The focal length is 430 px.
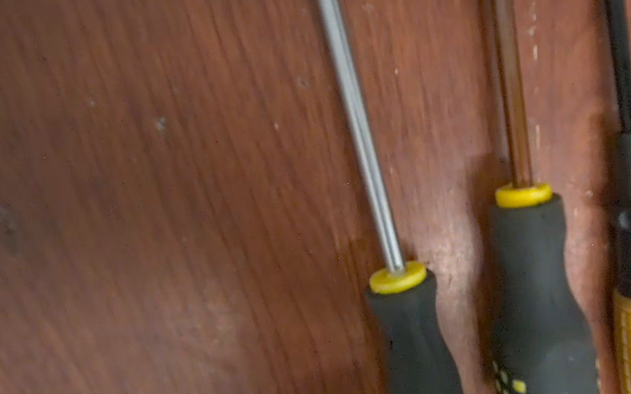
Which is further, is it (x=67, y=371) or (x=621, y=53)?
(x=67, y=371)

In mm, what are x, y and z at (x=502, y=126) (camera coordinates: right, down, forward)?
(48, -17, 105)

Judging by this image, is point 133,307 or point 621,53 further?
point 133,307

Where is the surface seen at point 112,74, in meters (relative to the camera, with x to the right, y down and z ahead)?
(-0.040, -0.023, 0.108)

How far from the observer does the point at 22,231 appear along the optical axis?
0.115 m

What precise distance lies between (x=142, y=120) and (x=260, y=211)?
3.0cm

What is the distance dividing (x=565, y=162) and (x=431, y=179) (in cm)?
3.8

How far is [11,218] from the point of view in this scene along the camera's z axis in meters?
0.115

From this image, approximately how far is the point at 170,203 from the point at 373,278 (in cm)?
5.0

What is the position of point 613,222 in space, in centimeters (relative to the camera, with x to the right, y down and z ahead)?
(8.0, 0.6, 10.0)

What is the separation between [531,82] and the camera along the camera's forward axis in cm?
10.2

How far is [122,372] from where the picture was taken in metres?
0.122

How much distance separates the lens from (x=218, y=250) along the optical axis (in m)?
0.114

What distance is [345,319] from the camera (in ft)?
0.383

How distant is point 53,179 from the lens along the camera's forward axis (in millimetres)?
113

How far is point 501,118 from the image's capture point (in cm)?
10.5

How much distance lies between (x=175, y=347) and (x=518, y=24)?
0.115 m

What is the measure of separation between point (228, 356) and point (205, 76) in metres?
0.065

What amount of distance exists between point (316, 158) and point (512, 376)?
0.070m

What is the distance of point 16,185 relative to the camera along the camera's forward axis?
113 millimetres
